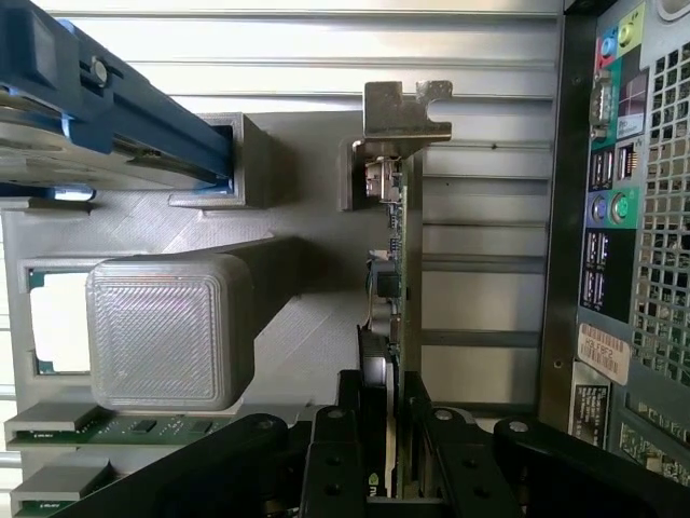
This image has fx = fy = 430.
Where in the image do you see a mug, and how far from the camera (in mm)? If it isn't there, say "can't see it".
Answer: can't see it
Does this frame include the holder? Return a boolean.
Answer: True
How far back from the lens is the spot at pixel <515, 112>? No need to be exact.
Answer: From the look of it, the spot at pixel <515, 112> is 212 mm from the camera.
